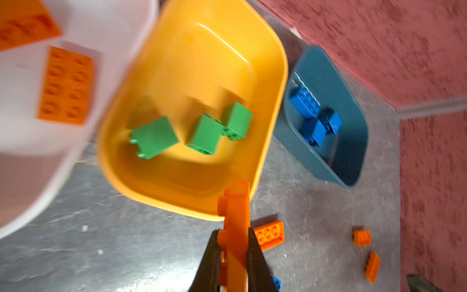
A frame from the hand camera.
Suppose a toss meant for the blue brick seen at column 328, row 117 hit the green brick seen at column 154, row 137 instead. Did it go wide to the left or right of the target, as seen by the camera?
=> Left.
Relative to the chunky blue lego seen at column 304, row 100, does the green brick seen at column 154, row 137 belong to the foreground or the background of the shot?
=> The foreground.
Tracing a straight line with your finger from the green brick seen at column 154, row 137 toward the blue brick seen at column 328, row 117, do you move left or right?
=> Right.
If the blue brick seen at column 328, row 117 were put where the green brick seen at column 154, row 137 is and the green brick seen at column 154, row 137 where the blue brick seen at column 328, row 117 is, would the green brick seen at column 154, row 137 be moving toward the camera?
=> No.
